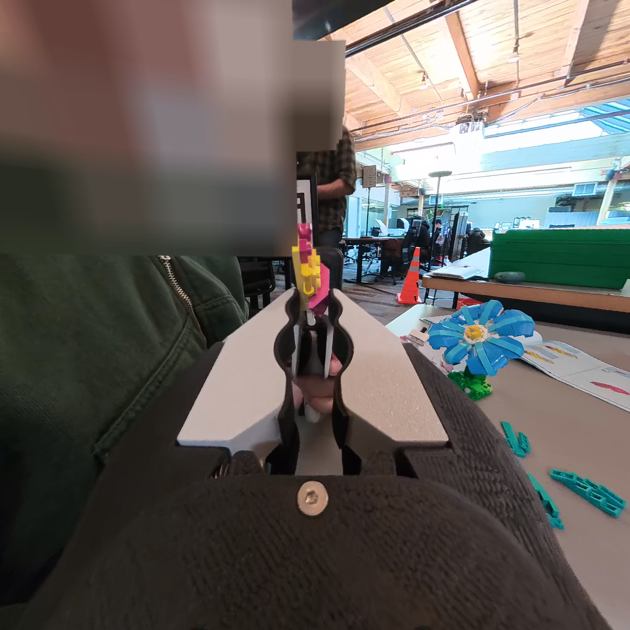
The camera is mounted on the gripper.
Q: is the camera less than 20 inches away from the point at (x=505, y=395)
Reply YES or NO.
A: YES.
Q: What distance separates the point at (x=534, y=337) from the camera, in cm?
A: Roughly 50.8 centimeters.
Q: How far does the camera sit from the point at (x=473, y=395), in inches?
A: Roughly 13.5 inches.
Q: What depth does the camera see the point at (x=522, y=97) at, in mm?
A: Roughly 4718 millimeters.
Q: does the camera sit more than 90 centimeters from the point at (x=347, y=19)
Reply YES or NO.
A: YES.
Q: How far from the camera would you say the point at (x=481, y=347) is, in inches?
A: Roughly 12.8 inches.
